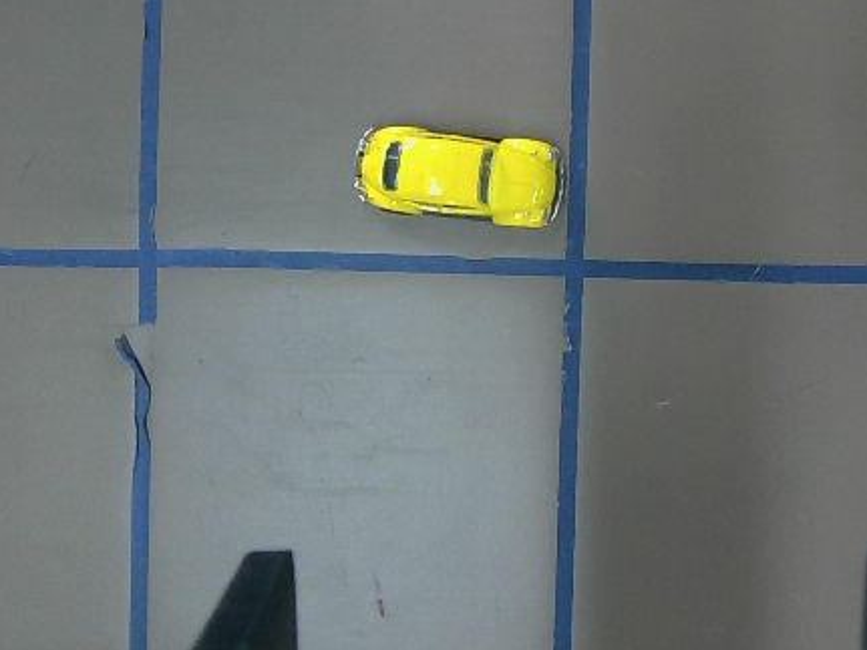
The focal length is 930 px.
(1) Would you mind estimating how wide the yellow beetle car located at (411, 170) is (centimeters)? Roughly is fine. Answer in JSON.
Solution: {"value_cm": 4}
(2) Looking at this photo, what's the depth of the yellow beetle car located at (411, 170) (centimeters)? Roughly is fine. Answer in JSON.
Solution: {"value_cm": 50}
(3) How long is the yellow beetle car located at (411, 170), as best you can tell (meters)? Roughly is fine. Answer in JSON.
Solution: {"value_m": 0.11}
